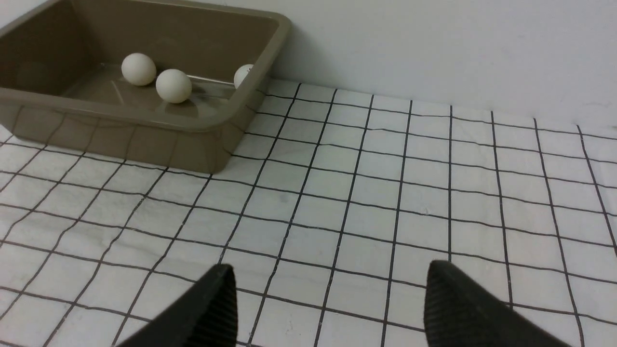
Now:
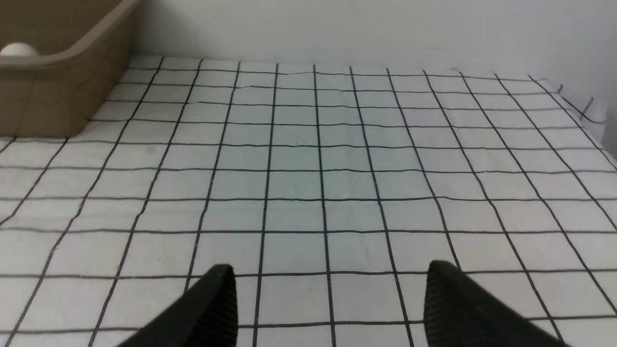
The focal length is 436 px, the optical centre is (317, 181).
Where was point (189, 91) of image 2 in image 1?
[322, 130]
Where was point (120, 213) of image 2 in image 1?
[255, 271]
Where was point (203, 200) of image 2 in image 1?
[329, 269]
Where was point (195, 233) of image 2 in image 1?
[320, 309]
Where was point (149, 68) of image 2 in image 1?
[286, 97]
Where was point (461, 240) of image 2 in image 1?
out of view
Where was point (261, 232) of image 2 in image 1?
[383, 320]
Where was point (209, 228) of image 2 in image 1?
[333, 306]
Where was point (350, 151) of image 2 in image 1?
[482, 230]
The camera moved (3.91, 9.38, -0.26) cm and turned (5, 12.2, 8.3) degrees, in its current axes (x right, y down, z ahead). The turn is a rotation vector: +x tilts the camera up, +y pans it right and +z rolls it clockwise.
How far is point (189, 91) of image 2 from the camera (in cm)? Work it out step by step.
Match in image 1: (322, 130)
Lens distortion: small
With the camera's turn undone = (322, 130) rotated by (-5, -12.2, -8.3) degrees = (224, 174)
Disparity in y = 174 - 91 = 83 px
Pixels from centre = 174 - 181 = -7 px
Depth = (focal length * move down - pixels from centre * move ahead) / disparity = (436 * 9.38 - (-7) * (-0.26)) / 83 = (4089.68 - 1.82) / 83 = 4087.86 / 83 = 49.3 cm
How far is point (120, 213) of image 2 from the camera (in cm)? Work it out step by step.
Match in image 1: (255, 271)
Lens distortion: small
With the camera's turn undone = (255, 271) rotated by (-5, -12.2, -8.3) degrees = (171, 333)
Disparity in y = 333 - 213 = 120 px
Pixels from centre = 333 - 181 = 152 px
Depth = (focal length * move down - pixels from centre * move ahead) / disparity = (436 * 9.38 - 152 * (-0.26)) / 120 = (4089.68 - (-39.52)) / 120 = 4129.2 / 120 = 34.4 cm
